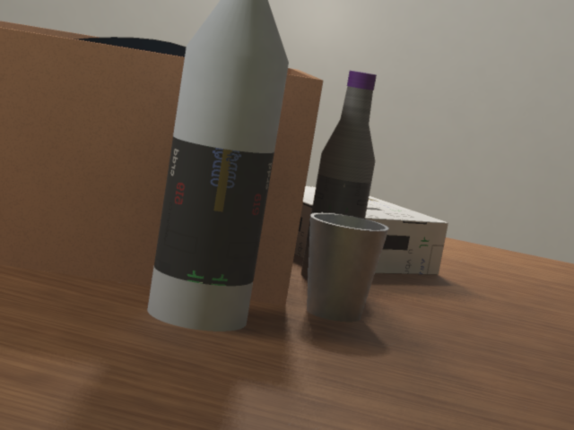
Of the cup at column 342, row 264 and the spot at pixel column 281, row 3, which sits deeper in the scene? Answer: The spot at pixel column 281, row 3, it's more distant.
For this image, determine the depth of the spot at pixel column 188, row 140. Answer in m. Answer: Maybe 0.900 m.
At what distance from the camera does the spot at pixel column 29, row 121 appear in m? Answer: I'd estimate 1.005 m.
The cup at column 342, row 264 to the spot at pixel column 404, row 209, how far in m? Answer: ~0.393 m
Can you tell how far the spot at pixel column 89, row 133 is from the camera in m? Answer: It's roughly 1.011 m from the lens.
